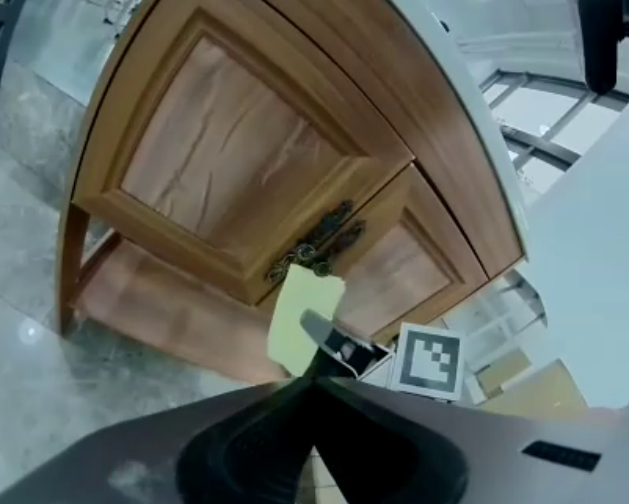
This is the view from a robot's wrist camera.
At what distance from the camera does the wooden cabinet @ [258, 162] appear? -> About 22.4 cm
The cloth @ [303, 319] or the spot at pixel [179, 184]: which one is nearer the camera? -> The spot at pixel [179, 184]
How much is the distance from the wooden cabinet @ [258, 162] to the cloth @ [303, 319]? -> About 19.2 cm
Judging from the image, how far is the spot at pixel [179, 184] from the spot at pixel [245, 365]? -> About 46.5 cm
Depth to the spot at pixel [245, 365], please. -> About 53.2 cm
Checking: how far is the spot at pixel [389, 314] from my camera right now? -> About 39.1 cm
